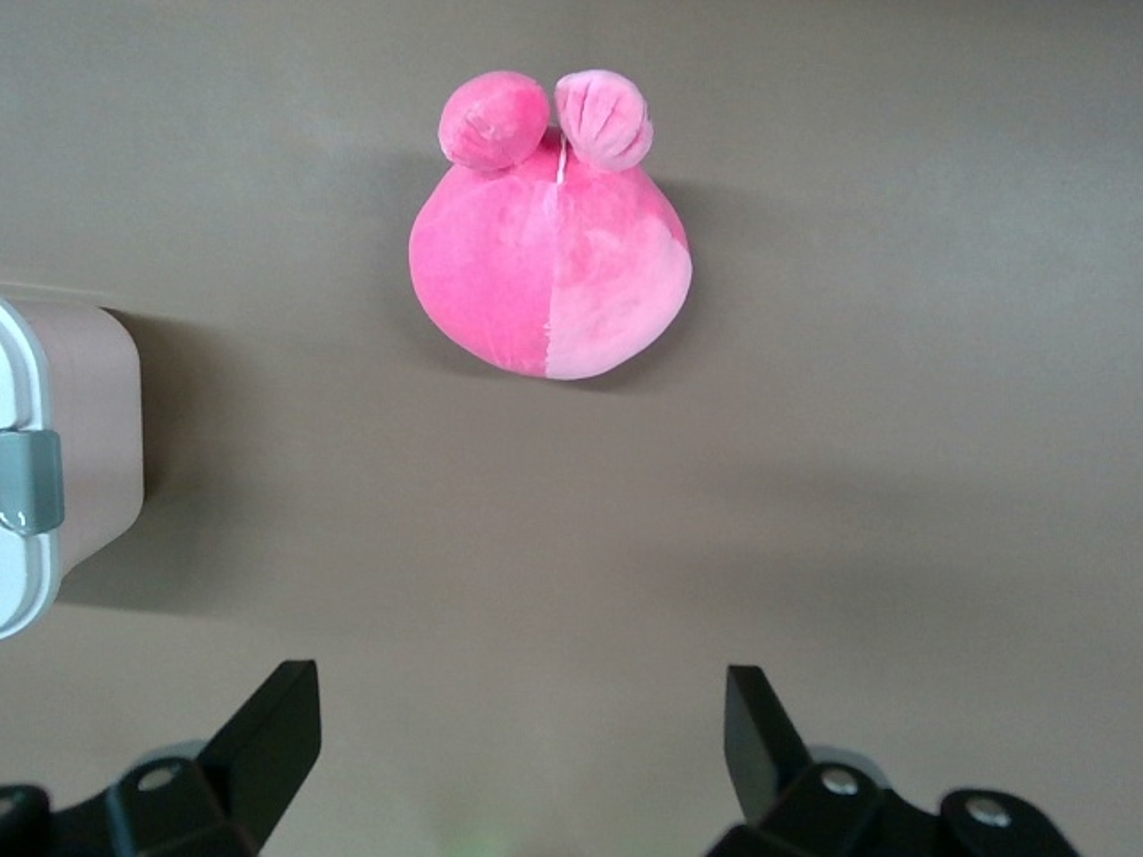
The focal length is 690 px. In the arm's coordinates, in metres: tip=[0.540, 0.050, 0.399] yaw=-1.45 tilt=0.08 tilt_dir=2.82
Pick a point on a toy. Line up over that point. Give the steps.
Toy: pixel (549, 270)
Where the gripper would land: (573, 414)
Error right in the picture ≈ -0.008 m
Error up in the picture ≈ 0.107 m
Picture right, in the arm's axes = (cos(yaw), sin(yaw)) = (cos(-1.45), sin(-1.45)) = (0.121, -0.993)
Picture up, in the arm's axes = (-sin(yaw), cos(yaw)) = (0.993, 0.121)
Move = error right × picture right + error up × picture up = -0.008 × (0.121, -0.993) + 0.107 × (0.993, 0.121) = (0.105, 0.021) m
Target = tip + move = (0.540, 0.050) + (0.105, 0.021) = (0.645, 0.071) m
Length of the move = √(0.105² + 0.021²) = 0.107 m
Lined up before moving (within 0.02 m)? 0.107 ≥ 0.02, so no
